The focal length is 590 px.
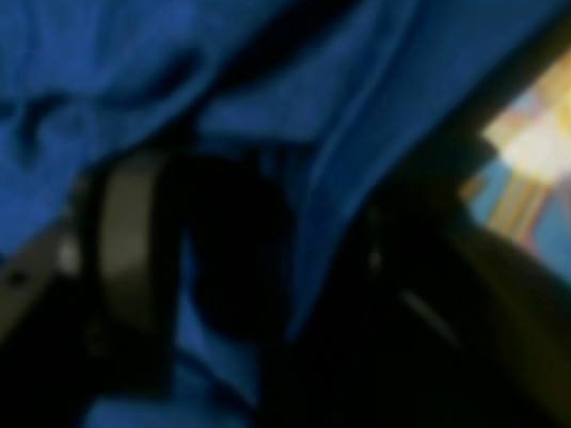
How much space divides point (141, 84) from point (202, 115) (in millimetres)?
13

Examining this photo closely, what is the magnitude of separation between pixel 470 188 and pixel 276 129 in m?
0.03

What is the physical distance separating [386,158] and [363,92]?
0.039ft

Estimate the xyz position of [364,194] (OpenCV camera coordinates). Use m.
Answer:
(0.013, -0.003, 0.098)

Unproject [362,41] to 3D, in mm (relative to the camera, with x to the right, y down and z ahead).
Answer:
(12, -28, 97)

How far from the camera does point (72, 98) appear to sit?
0.12 meters

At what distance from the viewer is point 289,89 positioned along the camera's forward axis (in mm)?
103

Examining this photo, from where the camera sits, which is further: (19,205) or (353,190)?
(19,205)

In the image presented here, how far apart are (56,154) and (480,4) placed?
0.09 meters

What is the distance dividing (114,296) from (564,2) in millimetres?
76

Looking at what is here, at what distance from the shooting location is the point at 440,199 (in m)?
0.10

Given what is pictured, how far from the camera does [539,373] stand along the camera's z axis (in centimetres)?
6.7

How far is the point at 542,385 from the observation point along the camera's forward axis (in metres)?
0.07

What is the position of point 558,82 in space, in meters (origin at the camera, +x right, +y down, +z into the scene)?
(0.042, -0.020, 0.095)

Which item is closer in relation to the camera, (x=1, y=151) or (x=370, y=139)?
(x=370, y=139)

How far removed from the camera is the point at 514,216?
101 mm

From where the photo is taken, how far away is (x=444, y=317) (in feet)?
0.25

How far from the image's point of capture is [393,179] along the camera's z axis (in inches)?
3.88

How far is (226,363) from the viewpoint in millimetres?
119

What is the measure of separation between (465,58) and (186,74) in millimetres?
48
